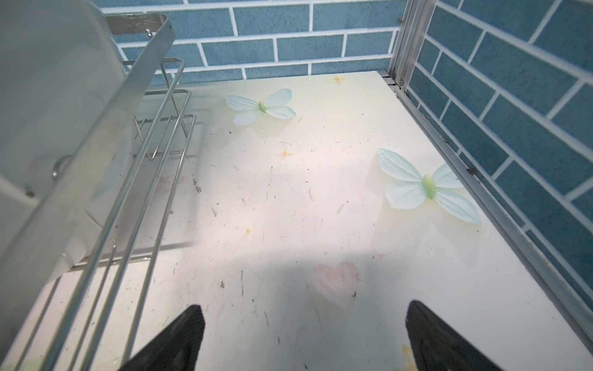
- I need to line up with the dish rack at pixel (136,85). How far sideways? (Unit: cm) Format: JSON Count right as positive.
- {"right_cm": -10.5}
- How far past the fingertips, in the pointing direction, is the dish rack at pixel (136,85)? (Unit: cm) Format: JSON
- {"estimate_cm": 9.0}
